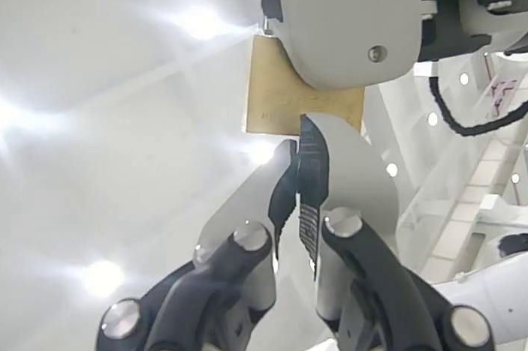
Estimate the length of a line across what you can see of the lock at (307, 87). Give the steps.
Physical size ≈ 4.1 cm
Edges: (248, 83), (363, 92)
Size in pixels = √((363 − 248)² + (92 − 83)²) = 115 px
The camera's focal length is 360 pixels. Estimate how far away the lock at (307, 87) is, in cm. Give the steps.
Depth = focal length × physical size ÷ size in pixels = 360 × 4.1 ÷ 115 = 12.8 cm
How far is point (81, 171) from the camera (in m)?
3.277
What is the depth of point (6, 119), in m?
2.928
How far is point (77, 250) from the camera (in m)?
3.281
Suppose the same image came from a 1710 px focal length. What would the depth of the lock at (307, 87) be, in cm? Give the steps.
Depth = focal length × physical size ÷ size in pixels = 1710 × 4.1 ÷ 115 = 61.0 cm
